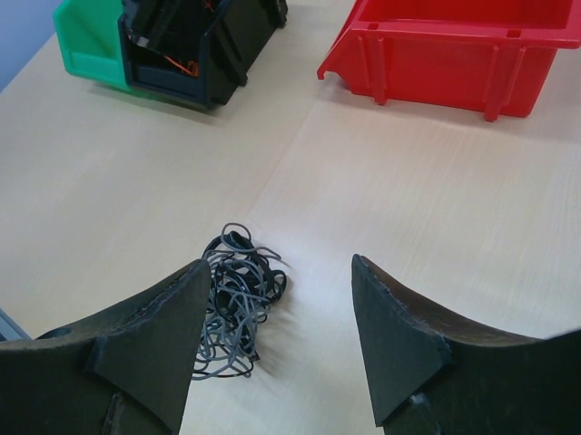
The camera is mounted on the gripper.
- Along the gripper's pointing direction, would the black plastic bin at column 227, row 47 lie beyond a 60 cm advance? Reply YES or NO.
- NO
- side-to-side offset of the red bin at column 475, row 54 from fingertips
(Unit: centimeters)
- 12.7 cm right
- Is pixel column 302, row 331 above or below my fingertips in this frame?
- below
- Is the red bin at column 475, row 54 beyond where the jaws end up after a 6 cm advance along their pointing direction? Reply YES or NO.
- YES
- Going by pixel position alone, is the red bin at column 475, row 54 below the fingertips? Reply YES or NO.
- NO
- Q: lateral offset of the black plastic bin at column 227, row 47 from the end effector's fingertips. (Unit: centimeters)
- 5.6 cm left
